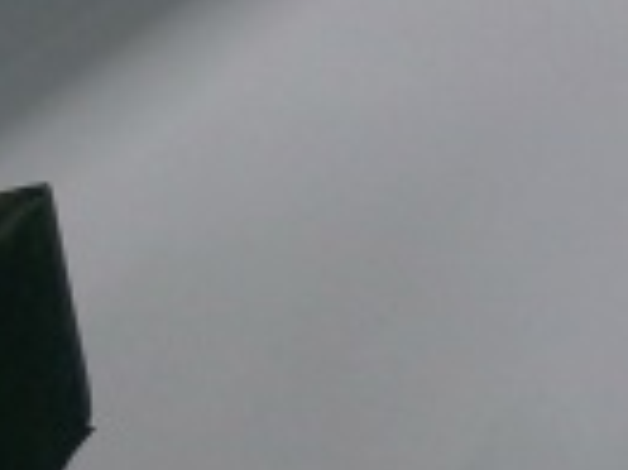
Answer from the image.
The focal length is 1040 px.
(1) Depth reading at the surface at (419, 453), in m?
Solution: 0.153 m
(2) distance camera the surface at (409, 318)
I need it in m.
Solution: 0.167 m
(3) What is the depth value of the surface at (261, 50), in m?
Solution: 0.210 m
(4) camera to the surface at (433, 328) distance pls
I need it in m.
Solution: 0.166 m
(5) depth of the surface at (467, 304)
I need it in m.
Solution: 0.167 m
